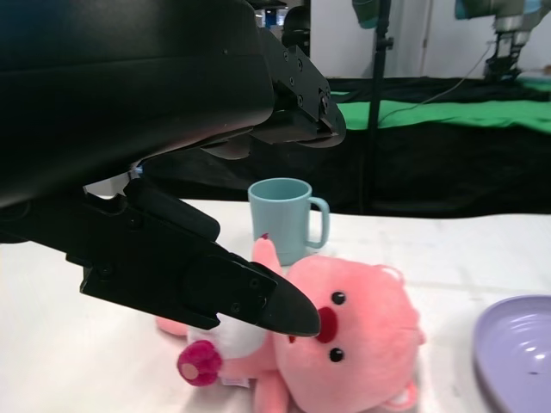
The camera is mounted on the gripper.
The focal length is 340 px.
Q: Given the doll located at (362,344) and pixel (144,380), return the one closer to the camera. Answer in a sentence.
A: The doll located at (362,344) sits closer.
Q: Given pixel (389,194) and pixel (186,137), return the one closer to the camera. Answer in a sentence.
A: Pixel (186,137) sits closer.
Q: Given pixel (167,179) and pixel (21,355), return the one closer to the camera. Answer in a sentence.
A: Pixel (21,355) sits closer.
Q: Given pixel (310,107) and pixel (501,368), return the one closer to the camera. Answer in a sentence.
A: Pixel (310,107) sits closer.
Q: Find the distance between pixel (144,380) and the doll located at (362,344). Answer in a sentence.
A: I get 190 mm.
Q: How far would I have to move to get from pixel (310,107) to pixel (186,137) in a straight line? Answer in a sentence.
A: I'd say 73 mm.
